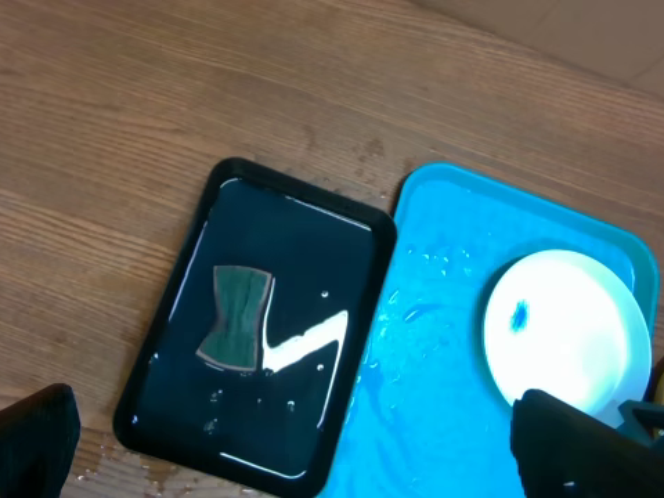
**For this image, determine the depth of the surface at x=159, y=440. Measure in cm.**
I'd estimate 38.5 centimeters.

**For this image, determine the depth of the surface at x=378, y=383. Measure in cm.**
I'd estimate 44.0 centimeters.

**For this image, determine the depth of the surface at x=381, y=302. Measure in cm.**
I'd estimate 45.7 centimeters.

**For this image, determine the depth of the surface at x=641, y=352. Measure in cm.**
I'd estimate 50.1 centimeters.

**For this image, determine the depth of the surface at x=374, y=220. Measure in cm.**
I'd estimate 45.8 centimeters.

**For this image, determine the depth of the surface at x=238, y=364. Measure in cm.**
I'd estimate 41.3 centimeters.

